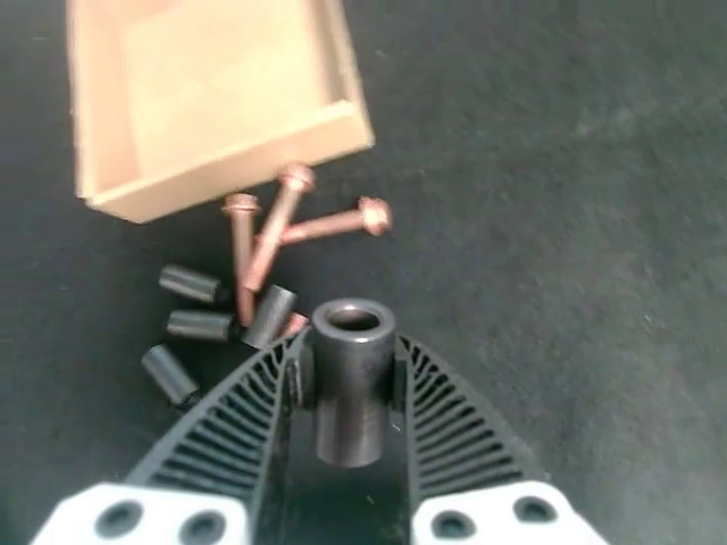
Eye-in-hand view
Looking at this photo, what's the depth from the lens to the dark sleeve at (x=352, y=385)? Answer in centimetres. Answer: 12.5 cm
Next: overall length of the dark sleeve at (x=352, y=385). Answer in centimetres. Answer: 4.4 cm
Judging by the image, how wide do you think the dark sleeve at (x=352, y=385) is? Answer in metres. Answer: 0.019 m
